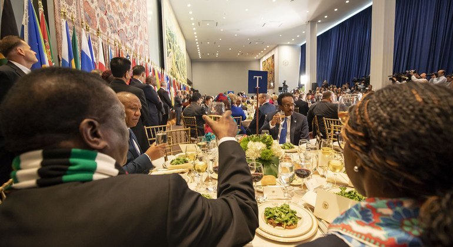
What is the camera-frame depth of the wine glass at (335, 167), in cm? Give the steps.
Opposite edges: (335, 154), (333, 184)
True span parallel to the image plane ≈ 19.4 cm
Span in pixels = sqrt((335 - 333)^2 + (184 - 154)^2) = 30 px
Focal length ≈ 230 px
Distance = focal length * true span / span in pixels = 230 * 19.4 / 30 = 148.7 cm
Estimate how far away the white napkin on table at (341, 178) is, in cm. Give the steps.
Opposite edges: (325, 179), (352, 184)
True span parallel to the image plane ≈ 19.1 cm
Span in pixels = sqrt((352 - 325)^2 + (184 - 179)^2) = 27 px
Distance = focal length * true span / span in pixels = 230 * 19.1 / 27 = 162.7 cm
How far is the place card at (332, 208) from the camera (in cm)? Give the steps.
Opposite edges: (315, 202), (357, 202)
True span parallel to the image plane ≈ 20.2 cm
Span in pixels = 357 - 315 = 42 px
Distance = focal length * true span / span in pixels = 230 * 20.2 / 42 = 110.6 cm
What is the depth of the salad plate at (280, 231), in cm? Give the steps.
Opposite edges: (258, 216), (314, 216)
True span parallel to the image plane ≈ 25.2 cm
Span in pixels = 314 - 258 = 56 px
Distance = focal length * true span / span in pixels = 230 * 25.2 / 56 = 103.5 cm
